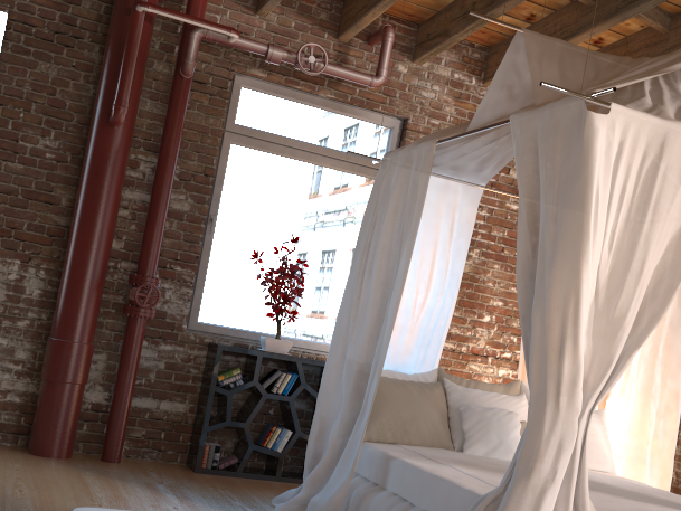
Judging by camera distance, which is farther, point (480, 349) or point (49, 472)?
point (480, 349)

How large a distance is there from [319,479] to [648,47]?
140 inches

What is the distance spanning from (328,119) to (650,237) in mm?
3760

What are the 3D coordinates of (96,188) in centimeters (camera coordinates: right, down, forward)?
(-148, -40, 629)

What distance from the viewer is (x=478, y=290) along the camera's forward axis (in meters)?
7.44

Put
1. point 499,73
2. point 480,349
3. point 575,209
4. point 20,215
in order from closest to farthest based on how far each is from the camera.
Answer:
point 575,209 → point 499,73 → point 20,215 → point 480,349

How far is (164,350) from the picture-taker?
670cm

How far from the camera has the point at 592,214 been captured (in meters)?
3.66

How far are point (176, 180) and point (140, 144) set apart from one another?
32 cm

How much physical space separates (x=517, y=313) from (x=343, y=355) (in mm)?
2339

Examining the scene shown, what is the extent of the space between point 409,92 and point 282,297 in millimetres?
1832

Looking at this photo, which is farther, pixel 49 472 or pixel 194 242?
pixel 194 242

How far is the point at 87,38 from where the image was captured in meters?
6.60

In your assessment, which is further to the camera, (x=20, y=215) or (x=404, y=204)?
(x=20, y=215)

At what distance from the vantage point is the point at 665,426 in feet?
18.6

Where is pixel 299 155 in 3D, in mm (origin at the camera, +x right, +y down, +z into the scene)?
(-287, -696, 7097)

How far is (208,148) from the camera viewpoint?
22.4 ft

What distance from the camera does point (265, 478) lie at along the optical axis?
6590 millimetres

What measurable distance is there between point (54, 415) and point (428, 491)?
2757 mm

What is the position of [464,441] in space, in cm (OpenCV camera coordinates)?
(71, 107, 557)

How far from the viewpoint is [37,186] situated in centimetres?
648

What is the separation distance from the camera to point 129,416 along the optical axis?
6419 millimetres

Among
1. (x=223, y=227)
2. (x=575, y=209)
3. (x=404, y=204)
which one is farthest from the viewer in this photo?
(x=223, y=227)
